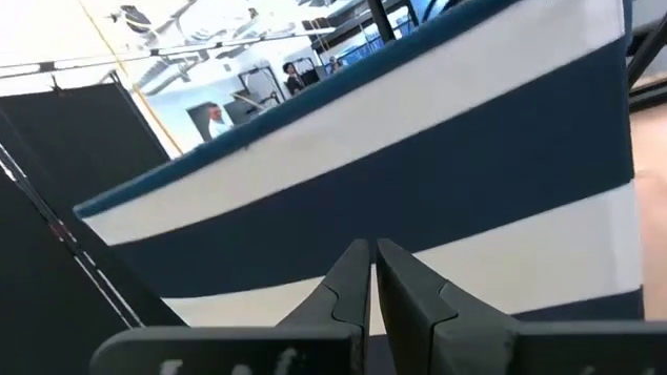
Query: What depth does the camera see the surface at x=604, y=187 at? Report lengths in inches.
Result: 6.3 inches
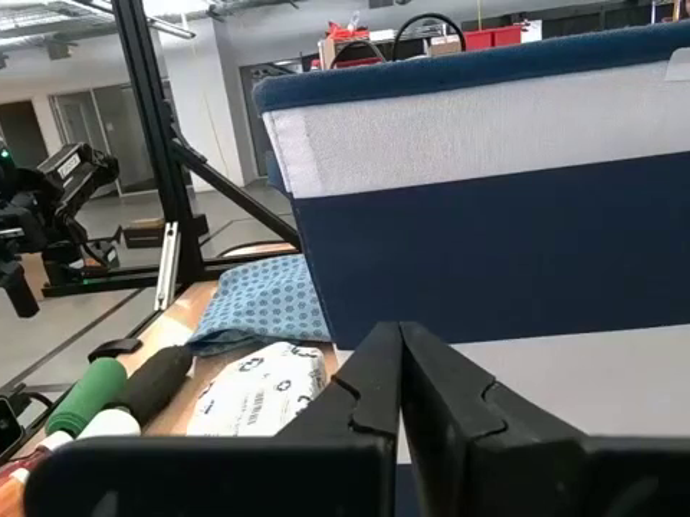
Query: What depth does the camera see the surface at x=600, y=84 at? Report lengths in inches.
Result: 5.2 inches
